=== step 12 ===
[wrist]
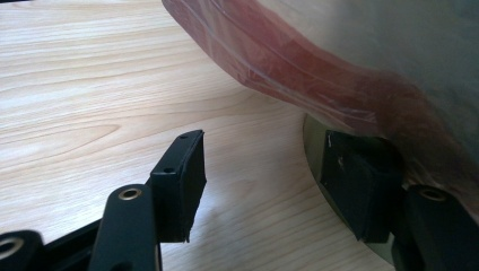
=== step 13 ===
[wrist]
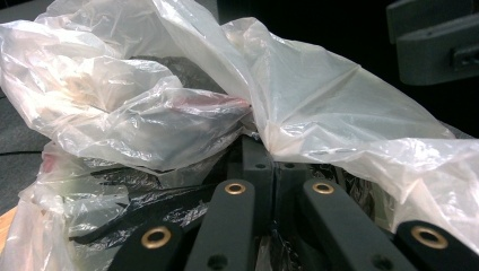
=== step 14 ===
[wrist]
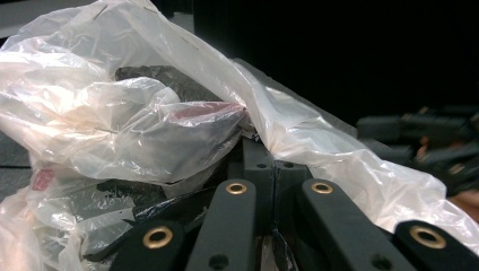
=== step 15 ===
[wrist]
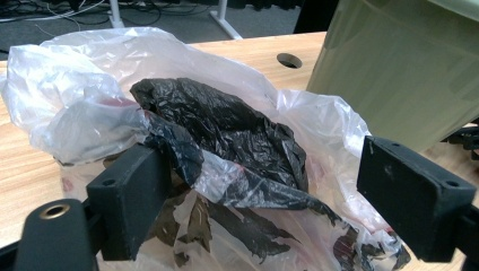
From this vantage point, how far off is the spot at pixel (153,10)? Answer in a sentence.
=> The distance between the lens and the spot at pixel (153,10) is 1804mm.
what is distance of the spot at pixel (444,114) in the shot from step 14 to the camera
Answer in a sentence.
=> The distance from the camera to the spot at pixel (444,114) in the shot from step 14 is 232mm.
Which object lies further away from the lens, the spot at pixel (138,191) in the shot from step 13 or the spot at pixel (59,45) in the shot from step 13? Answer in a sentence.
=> Of the spot at pixel (138,191) in the shot from step 13 and the spot at pixel (59,45) in the shot from step 13, the one with the larger depth is the spot at pixel (59,45) in the shot from step 13.
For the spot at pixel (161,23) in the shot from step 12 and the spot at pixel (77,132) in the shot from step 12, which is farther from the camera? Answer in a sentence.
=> Checking the spot at pixel (161,23) in the shot from step 12 against the spot at pixel (77,132) in the shot from step 12, the farther from the camera turns out to be the spot at pixel (161,23) in the shot from step 12.
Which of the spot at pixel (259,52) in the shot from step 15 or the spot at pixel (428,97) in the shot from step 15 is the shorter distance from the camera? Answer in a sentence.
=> Of the two, the spot at pixel (259,52) in the shot from step 15 and the spot at pixel (428,97) in the shot from step 15, the one nearest the camera is the spot at pixel (428,97) in the shot from step 15.
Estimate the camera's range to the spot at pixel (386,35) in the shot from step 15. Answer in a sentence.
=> The spot at pixel (386,35) in the shot from step 15 sits 203mm from the camera.
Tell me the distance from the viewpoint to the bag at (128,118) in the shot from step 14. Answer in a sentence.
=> The bag at (128,118) in the shot from step 14 is at a depth of 138mm.
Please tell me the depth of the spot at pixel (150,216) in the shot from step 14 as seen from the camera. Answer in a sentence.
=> The distance between the lens and the spot at pixel (150,216) in the shot from step 14 is 126mm.
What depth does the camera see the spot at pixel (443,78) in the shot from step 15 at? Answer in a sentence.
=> Measured from the camera, the spot at pixel (443,78) in the shot from step 15 is 194mm away.
